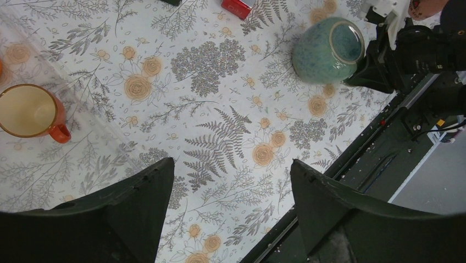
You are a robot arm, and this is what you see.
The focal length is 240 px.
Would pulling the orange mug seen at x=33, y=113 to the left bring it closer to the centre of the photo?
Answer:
No
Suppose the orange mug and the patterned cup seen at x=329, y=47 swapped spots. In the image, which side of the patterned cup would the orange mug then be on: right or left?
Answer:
Right
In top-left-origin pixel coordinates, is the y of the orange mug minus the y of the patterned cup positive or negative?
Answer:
Positive
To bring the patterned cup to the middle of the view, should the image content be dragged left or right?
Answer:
Left
